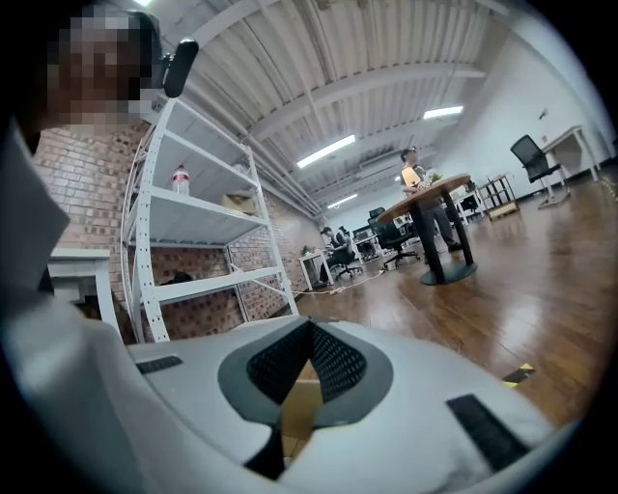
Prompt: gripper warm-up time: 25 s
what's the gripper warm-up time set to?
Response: The gripper warm-up time is 25 s.

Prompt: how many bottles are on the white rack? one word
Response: One

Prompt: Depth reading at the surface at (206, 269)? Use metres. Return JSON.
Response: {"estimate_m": 1.17}

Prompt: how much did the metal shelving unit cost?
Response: Can't tell the shelving unit's price from a photo.

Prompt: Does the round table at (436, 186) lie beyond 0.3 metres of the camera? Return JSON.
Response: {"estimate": true}

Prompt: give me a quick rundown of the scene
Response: Fisheye view of an open office or workshop with a shiny wood floor, exposed brick on the left and a white ceiling with strip lights. A metal rack stands on the left, with desks, office chairs and a few people further back. The gripper fills the bottom of the frame, and someone with a blurred face is close by at the upper left.

